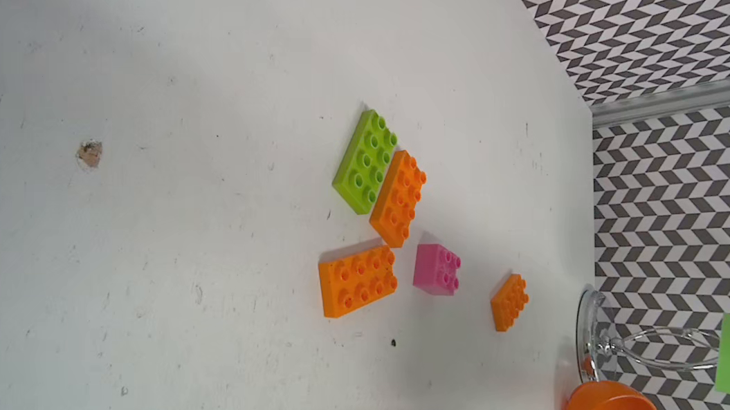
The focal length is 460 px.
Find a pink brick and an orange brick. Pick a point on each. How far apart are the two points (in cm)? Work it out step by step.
Pink brick: pixel (434, 262), depth ≈ 35.9 cm
Orange brick: pixel (402, 187), depth ≈ 34.7 cm
Difference across the image ≈ 6.0 cm
Depth difference = 35.9 - 34.7 = 1.2 cm
Total distance = √(difference across the image² + depth difference²) = √(6.0² + 1.2²) = 6.1 cm
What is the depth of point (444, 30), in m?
0.44
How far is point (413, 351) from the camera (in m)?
0.36
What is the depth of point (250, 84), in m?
0.26
